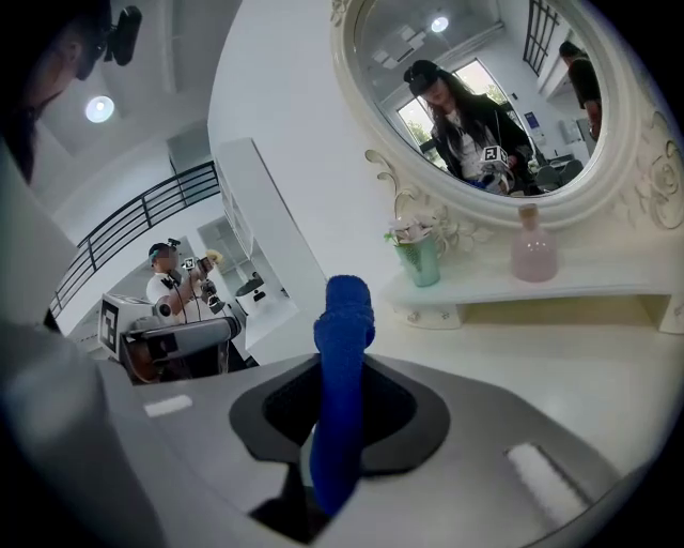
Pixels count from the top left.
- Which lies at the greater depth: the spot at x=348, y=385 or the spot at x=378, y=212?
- the spot at x=378, y=212
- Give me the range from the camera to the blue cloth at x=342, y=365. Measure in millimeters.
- approximately 80 mm
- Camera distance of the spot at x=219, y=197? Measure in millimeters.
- approximately 2353 mm
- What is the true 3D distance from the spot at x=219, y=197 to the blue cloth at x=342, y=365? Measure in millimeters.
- approximately 3474 mm
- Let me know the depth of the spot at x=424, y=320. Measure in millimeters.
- approximately 314 mm
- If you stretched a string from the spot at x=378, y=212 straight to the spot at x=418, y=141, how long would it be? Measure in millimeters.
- approximately 230 mm
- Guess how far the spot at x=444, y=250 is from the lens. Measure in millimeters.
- approximately 323 mm
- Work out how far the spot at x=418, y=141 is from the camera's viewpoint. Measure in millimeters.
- approximately 256 mm
